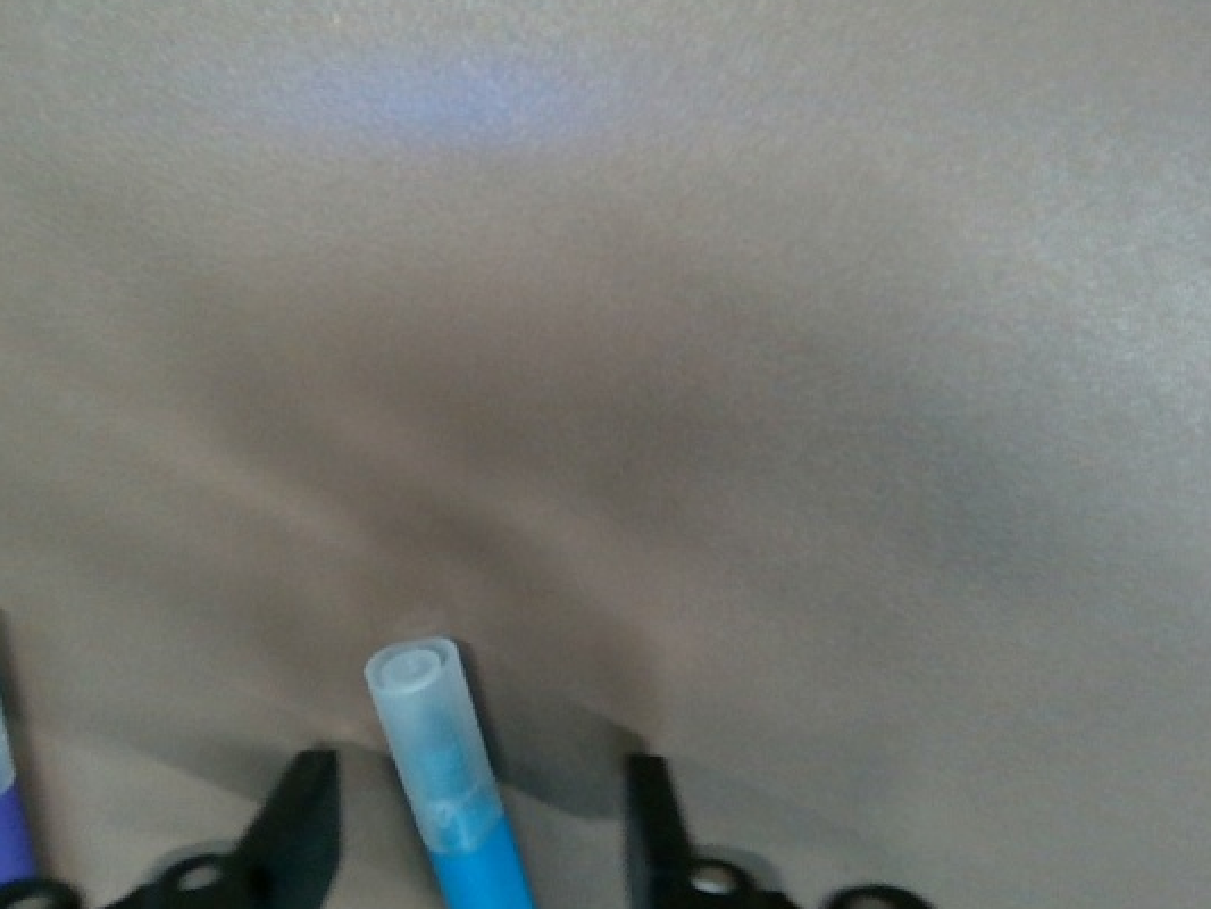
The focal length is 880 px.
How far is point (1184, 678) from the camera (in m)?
0.148
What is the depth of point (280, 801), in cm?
13.7
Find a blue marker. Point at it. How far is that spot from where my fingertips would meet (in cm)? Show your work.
Where the fingertips would meet: at (488, 803), depth: about 16.4 cm
Blue marker: at (416, 678), depth: about 14.4 cm
Ahead = object depth - fingertip depth = 14.4 - 16.4 = -2.0 cm
Right of the fingertips: about -1.0 cm
Down from the fingertips: about -2.8 cm
Total distance = sqrt(ahead^2 + right^2 + down^2) = sqrt((-2.0)^2 + (-1.0)^2 + (-2.8)^2) = 3.6 cm
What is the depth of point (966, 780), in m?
0.157
